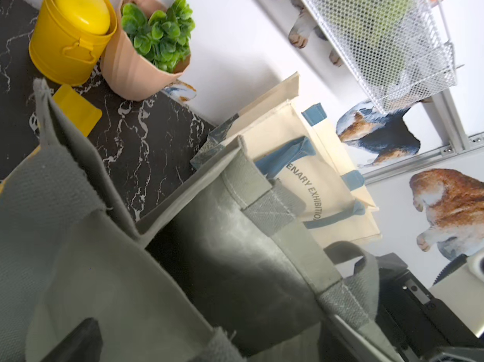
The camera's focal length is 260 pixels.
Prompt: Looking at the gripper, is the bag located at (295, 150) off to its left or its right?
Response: right

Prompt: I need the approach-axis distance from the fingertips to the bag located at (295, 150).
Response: 354 mm

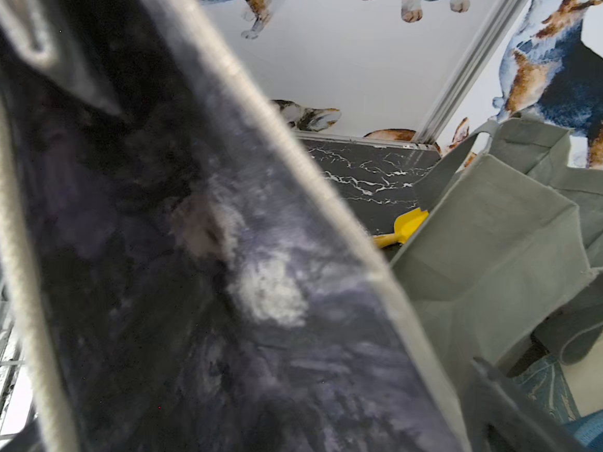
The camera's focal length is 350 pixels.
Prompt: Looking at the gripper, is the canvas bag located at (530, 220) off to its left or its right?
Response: right

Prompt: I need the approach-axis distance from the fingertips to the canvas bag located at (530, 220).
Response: 223 mm

